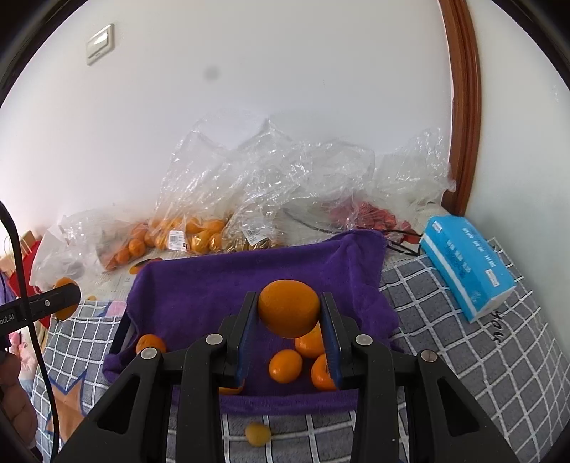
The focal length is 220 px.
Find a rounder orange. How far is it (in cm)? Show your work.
Position in the image: (288, 304)
Edges: (288, 279), (288, 338)
Span in pixels = 338 - 279 = 59 px
True span ≈ 3.0 cm
Distance from the camera = focal length · true span / span in pixels = 220 · 3.0 / 59 = 11.2 cm
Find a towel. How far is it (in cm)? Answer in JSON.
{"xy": [181, 299], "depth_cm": 28.8}
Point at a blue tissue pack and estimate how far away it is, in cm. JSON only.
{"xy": [472, 269], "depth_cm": 19.4}
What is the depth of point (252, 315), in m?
0.095
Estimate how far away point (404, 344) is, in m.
0.195
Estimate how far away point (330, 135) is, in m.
0.382
